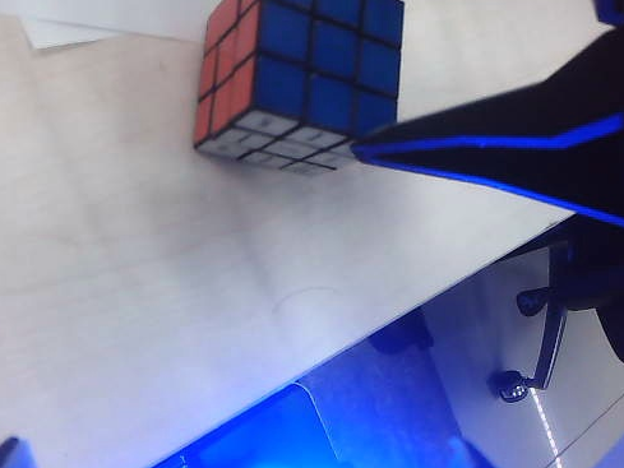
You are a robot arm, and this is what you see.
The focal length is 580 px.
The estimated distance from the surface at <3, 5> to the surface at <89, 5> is 2.9 cm.
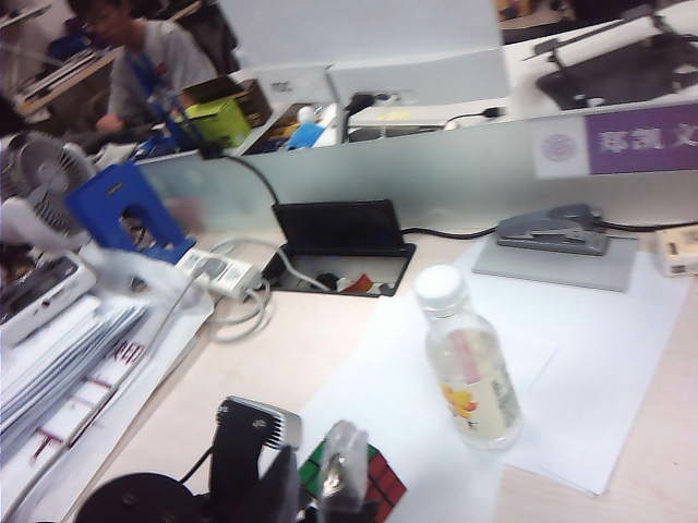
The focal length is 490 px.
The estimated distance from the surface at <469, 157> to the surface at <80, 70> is 374.1 cm.
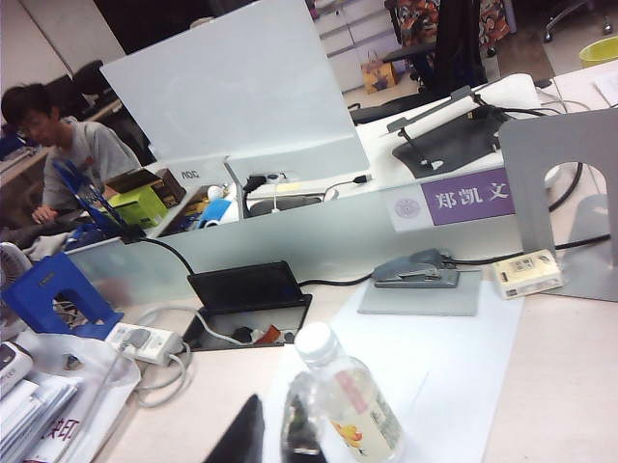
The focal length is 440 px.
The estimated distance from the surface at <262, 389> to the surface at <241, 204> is 38.6 cm.
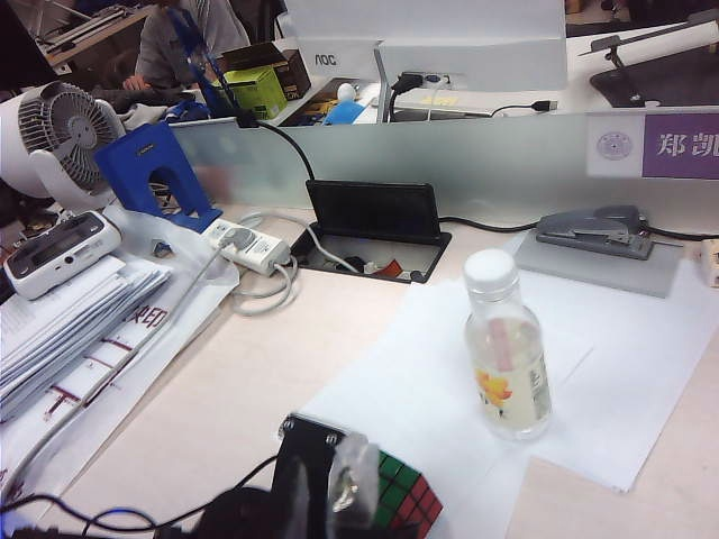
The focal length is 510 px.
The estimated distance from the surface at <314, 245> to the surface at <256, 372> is 25.7 cm.
